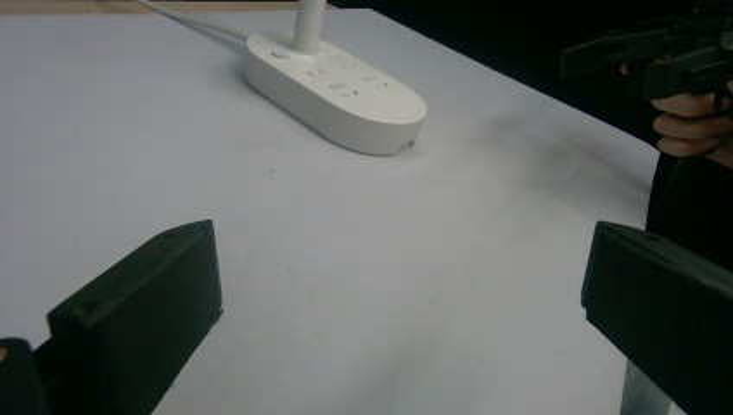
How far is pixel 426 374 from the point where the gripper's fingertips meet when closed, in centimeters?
8.9

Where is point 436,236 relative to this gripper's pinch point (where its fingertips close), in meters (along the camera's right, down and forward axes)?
(0.035, 0.011, 0.128)

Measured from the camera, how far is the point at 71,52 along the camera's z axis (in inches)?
11.35

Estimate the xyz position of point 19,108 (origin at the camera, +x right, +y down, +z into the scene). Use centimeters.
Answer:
(-21.1, -6.1, 22.6)

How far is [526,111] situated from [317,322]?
0.403 m

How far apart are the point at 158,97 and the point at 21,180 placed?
0.112 metres

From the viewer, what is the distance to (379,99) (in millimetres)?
302

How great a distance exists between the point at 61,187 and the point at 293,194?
119 millimetres

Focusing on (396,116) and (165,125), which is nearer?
(165,125)

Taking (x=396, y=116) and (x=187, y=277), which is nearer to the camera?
(x=187, y=277)

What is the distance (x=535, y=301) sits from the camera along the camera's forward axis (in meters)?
0.222

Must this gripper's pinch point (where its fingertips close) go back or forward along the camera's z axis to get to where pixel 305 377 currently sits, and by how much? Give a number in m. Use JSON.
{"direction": "forward", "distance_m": 0.039}

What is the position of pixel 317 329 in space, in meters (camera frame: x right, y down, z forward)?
(-0.022, 0.055, 0.170)

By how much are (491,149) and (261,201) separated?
0.233 m

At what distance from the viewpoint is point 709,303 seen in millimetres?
61

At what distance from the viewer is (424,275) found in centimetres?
21.3

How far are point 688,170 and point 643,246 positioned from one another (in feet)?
1.127

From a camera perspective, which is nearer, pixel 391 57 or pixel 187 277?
pixel 187 277

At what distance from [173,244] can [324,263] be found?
127 mm

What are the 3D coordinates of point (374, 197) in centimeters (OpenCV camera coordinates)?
(0.5, -0.7, 25.4)

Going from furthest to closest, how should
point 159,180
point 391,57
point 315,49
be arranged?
point 391,57 → point 315,49 → point 159,180

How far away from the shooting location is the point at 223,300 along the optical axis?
0.552 feet

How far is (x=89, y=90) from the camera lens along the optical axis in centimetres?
25.7

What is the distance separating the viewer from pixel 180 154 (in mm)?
234

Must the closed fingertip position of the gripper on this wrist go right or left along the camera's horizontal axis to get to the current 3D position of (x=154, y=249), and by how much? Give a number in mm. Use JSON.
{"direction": "left", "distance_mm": 52}

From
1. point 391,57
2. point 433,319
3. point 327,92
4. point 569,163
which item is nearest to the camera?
point 433,319

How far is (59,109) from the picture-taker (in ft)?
0.771
